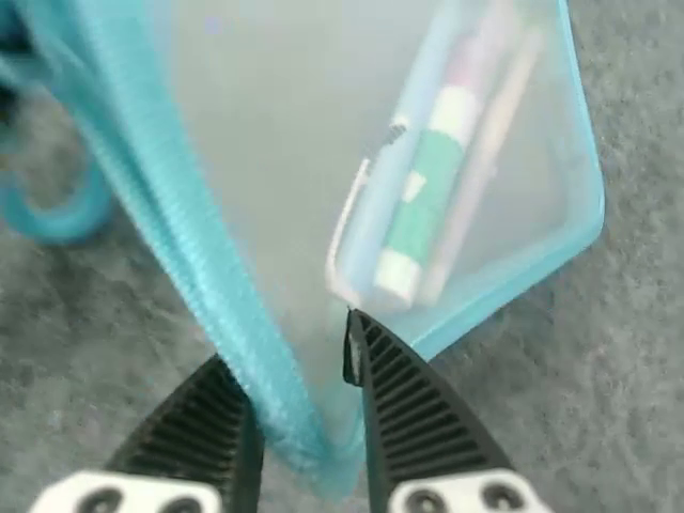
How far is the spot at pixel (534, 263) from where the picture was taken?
I'd estimate 20.6 centimeters.
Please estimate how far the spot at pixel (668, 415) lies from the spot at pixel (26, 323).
The distance is about 27.8 centimeters.
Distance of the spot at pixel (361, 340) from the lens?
Close to 12.4 centimeters.
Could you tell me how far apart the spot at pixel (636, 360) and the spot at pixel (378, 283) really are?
roughly 13.1 centimeters
